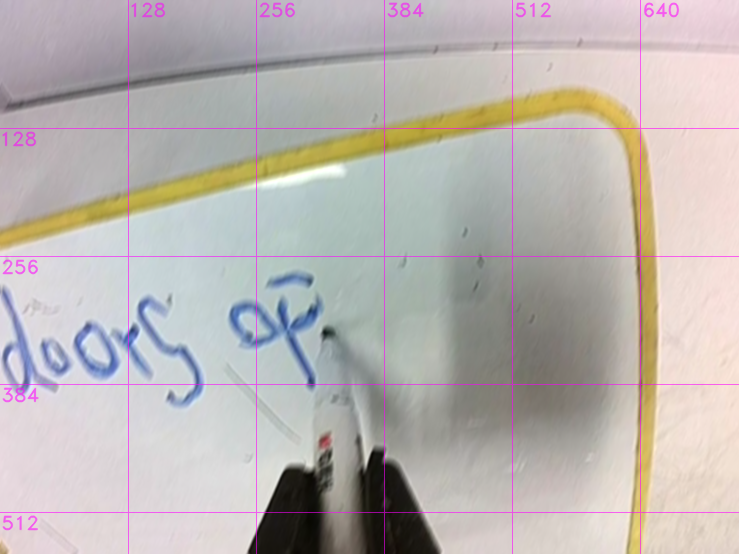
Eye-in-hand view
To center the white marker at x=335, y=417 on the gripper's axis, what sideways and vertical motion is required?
Left by 3 mm / up by 2 mm
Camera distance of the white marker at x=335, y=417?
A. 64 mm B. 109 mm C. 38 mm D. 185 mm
B
